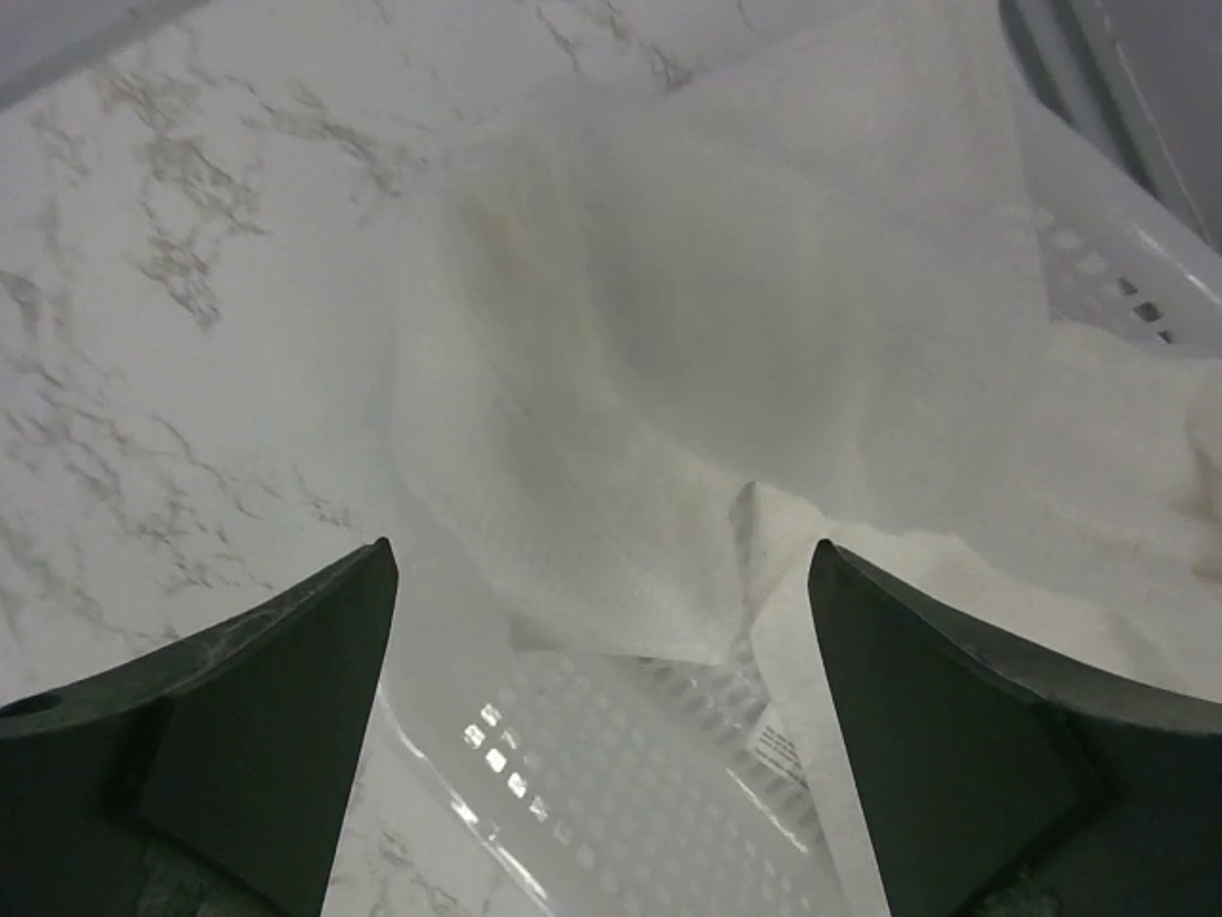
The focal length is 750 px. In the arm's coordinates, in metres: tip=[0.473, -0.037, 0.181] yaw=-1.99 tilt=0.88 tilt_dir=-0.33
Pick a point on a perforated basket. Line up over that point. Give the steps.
Perforated basket: pixel (611, 784)
Going straight down, the gripper lands at: (644, 511)
Error right in the image ≈ -0.014 m
Error up in the image ≈ -0.120 m
Image right, in the arm's axes = (cos(yaw), sin(yaw)) = (cos(-1.99), sin(-1.99)) = (-0.407, -0.913)
Image up, in the arm's axes = (-sin(yaw), cos(yaw)) = (0.913, -0.407)
Move = error right × image right + error up × image up = -0.014 × (-0.407, -0.913) + (-0.120) × (0.913, -0.407) = (-0.104, 0.062) m
Target = tip + move = (0.473, -0.037) + (-0.104, 0.062) = (0.369, 0.025) m
Length of the move = √((-0.104)² + 0.062²) = 0.121 m
Lined up before moving (within 0.02 m)? 0.121 ≥ 0.02, so no
